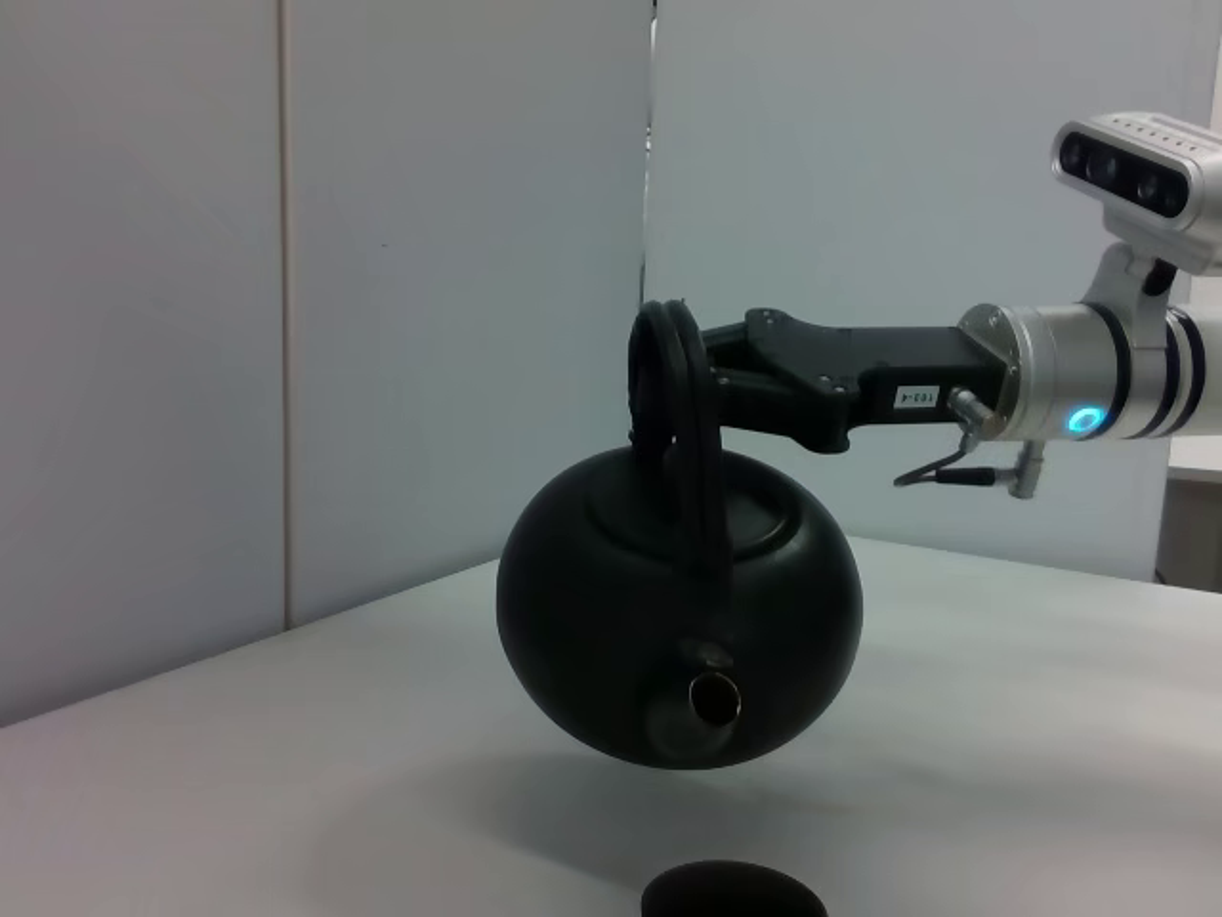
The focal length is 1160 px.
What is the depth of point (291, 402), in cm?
62.9
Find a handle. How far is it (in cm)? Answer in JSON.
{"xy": [673, 392], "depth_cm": 36.2}
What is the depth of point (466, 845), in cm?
41.2
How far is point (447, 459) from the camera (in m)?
0.76
